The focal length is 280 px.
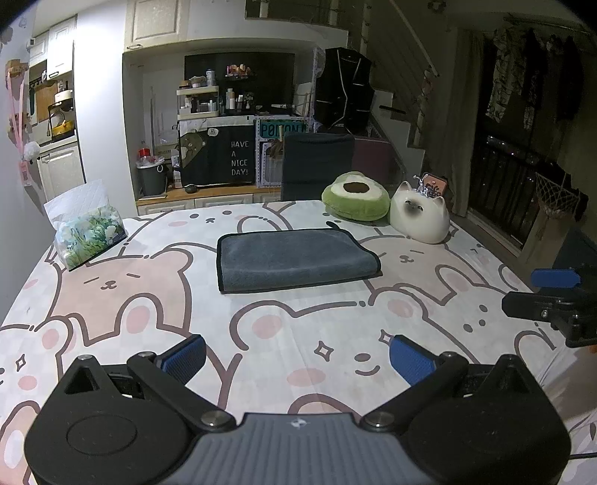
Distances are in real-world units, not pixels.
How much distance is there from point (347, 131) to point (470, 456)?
7.704 ft

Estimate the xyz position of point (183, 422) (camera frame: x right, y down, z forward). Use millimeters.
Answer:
(-28, 37, 57)

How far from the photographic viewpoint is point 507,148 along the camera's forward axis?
6.810ft

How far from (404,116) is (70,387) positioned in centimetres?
267.4

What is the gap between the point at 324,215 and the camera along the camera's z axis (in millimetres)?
727

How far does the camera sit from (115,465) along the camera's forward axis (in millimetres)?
37

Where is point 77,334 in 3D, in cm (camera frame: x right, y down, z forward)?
(-36.7, 10.2, 35.0)

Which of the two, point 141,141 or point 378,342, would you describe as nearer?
point 378,342

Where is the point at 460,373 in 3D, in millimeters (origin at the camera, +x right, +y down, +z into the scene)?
(56, 34, 79)

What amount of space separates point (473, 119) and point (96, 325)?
134.55 inches

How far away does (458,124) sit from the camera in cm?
247.7

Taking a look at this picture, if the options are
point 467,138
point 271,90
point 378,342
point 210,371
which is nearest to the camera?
point 210,371

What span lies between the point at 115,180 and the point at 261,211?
1832mm

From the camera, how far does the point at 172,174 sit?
7.021 ft

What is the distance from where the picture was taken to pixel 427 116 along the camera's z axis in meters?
2.29

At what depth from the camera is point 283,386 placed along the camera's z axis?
0.33 m

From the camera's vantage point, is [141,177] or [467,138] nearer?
[141,177]

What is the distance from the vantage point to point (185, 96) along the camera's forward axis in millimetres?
1746

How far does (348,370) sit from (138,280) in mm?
407

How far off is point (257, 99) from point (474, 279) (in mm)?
2323

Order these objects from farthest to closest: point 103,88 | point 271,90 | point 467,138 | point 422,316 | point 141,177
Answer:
point 467,138, point 271,90, point 141,177, point 103,88, point 422,316

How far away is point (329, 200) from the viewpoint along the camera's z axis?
2.281 feet
